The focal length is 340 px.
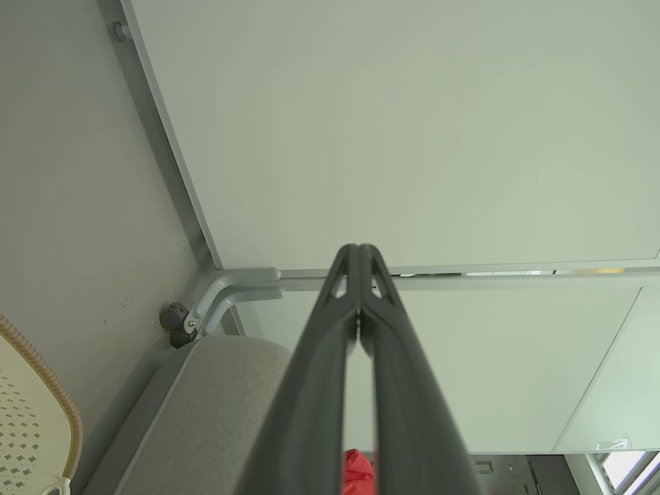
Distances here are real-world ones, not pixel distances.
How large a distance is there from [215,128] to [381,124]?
13.85 inches

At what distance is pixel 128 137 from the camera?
70.1 cm

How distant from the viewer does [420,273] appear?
34.88 inches

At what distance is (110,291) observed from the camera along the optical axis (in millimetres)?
653

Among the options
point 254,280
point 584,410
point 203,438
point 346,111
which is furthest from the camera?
point 584,410

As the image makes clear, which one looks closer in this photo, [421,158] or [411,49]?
[411,49]

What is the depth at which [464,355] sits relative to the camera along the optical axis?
3.407ft

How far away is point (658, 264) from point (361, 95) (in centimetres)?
85.8

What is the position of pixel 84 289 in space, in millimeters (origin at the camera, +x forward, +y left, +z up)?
(595, 426, -73)

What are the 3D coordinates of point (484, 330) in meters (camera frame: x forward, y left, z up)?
(0.972, -0.456, -0.244)

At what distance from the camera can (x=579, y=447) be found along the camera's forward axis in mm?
1250

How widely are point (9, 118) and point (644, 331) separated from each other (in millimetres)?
1521

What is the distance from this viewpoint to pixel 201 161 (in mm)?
763

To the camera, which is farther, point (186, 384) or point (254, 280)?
point (254, 280)

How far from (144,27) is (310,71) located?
323 millimetres

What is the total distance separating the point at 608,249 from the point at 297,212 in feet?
2.522

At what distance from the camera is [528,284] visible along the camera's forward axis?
862 millimetres

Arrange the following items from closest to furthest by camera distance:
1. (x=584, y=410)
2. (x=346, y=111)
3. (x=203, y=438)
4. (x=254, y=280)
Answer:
(x=203, y=438), (x=346, y=111), (x=254, y=280), (x=584, y=410)

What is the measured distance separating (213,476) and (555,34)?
0.927 m

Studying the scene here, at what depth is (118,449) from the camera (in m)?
0.581

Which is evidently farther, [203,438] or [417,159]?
[417,159]

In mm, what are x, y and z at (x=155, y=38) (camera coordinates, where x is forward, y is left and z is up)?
(628, 331, 397)

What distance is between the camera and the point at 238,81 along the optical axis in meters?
0.656
